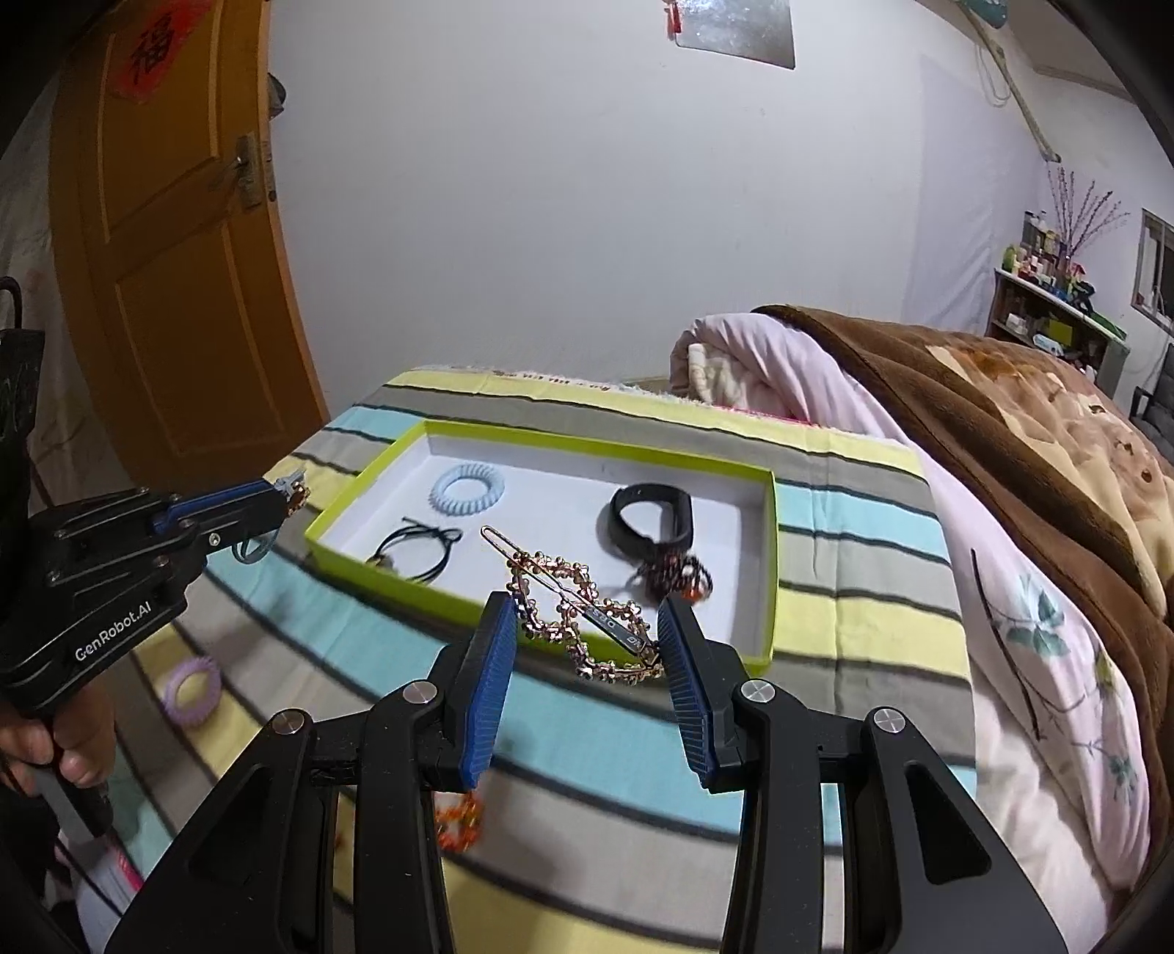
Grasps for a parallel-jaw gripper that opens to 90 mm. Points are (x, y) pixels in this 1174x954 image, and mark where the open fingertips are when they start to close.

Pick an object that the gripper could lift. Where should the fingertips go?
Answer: [[425, 487], [517, 500]]

